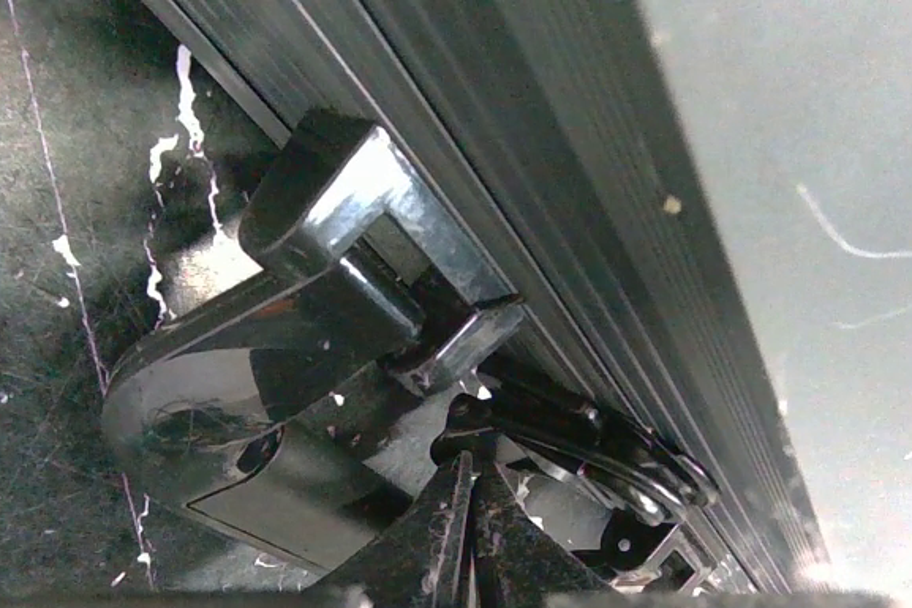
> How far do the fingertips need to slide left or right to match up with the chrome latch located at (297, 356)? Roughly is fine.
Left: 22 mm
